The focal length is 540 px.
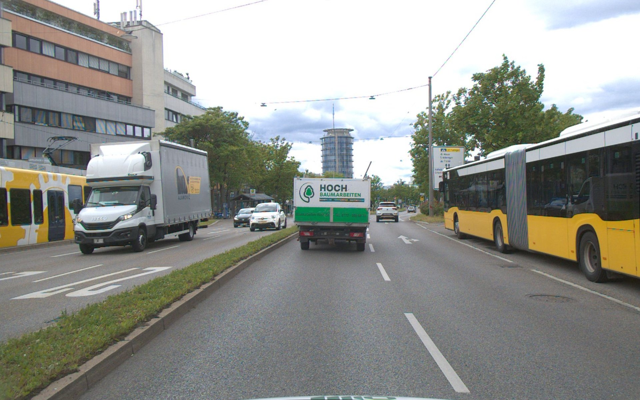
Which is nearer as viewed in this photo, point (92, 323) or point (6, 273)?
point (92, 323)

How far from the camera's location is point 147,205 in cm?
1828

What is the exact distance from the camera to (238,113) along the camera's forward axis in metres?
66.6

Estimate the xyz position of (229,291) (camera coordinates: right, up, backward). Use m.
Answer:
(-1.59, -1.49, -8.91)

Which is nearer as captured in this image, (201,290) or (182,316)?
(182,316)

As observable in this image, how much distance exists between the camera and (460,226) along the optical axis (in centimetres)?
2213

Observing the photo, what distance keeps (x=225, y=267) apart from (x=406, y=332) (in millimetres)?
4979

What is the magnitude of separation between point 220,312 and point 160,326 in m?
1.44

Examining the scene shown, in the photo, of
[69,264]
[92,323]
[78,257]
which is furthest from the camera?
[78,257]

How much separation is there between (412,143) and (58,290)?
128ft

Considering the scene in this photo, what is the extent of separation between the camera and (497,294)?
8.95 m

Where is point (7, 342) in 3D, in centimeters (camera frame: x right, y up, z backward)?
(-352, -154, -596)

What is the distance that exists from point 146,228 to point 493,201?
40.0ft

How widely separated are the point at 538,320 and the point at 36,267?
12.5m

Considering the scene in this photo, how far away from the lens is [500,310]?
766 centimetres

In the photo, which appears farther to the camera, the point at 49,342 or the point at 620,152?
the point at 620,152

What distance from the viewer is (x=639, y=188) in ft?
28.5

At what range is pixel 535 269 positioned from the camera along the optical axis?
40.3 feet

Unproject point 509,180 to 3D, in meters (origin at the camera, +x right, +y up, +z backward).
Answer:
(5.26, 0.45, -15.36)

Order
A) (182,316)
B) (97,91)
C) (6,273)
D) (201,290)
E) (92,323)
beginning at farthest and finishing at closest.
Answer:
(97,91) > (6,273) > (201,290) > (182,316) > (92,323)

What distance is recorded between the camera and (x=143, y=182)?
18.5m

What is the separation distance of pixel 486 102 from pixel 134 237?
17.8m

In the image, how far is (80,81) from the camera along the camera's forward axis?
63.1m
